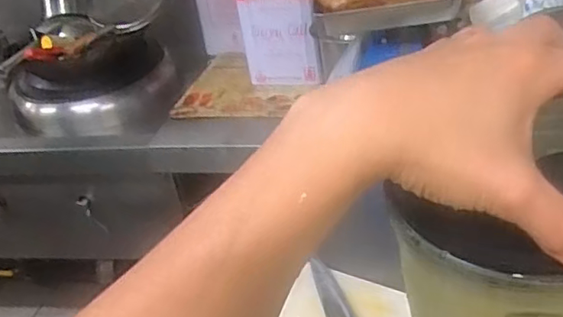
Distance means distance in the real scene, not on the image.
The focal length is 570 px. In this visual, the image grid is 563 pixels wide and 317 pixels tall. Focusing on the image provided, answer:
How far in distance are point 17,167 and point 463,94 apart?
5.585 ft

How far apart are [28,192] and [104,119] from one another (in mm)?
331

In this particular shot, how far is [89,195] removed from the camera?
177.8 centimetres

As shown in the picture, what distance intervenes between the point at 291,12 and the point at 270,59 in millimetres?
171

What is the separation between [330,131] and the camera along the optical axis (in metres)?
0.223

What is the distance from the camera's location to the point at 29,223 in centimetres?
183.9

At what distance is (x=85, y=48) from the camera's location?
172.6cm

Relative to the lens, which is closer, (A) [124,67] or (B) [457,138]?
(B) [457,138]

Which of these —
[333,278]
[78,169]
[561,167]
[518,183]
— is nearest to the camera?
[518,183]

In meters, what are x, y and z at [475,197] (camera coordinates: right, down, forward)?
(0.080, 0.016, 0.228)

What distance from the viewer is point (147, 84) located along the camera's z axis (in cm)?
194.3

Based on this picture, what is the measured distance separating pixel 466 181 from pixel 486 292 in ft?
0.288

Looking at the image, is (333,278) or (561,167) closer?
(561,167)

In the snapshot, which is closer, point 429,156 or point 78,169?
point 429,156

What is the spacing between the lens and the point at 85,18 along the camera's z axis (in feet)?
6.514

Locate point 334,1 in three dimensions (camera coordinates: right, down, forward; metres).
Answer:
(0.102, -0.301, 1.091)

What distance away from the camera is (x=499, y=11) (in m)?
1.139

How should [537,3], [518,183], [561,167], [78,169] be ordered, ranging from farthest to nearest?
1. [78,169]
2. [537,3]
3. [561,167]
4. [518,183]

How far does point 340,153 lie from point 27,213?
1.797m

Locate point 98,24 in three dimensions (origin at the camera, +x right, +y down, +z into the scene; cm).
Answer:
(-60.3, -44.5, 195.2)

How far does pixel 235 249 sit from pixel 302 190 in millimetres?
35

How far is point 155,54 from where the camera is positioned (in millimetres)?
2022

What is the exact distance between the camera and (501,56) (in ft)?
0.804
